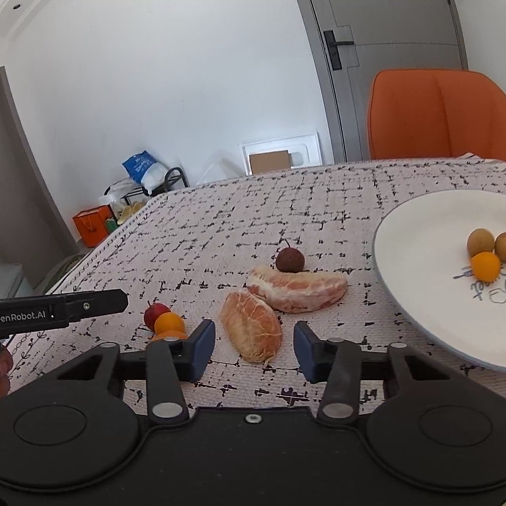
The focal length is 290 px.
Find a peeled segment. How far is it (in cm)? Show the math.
Location: (289, 292)
Endpoints: (246, 286), (343, 295)
Size in the image = √((343 - 246)² + (295 - 286)²) = 97 px
Real size ≈ 8.0 cm
Distance from the camera = focal length × real size / size in the image = 290 × 8.0 / 97 = 23.9 cm
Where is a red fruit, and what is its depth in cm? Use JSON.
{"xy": [155, 310], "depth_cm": 23.8}
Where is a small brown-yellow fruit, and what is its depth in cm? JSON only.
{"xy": [482, 239], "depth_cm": 18.6}
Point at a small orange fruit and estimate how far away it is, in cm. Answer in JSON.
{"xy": [486, 264], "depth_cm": 17.0}
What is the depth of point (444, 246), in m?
0.217
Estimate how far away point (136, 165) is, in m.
1.786
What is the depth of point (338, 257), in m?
0.261
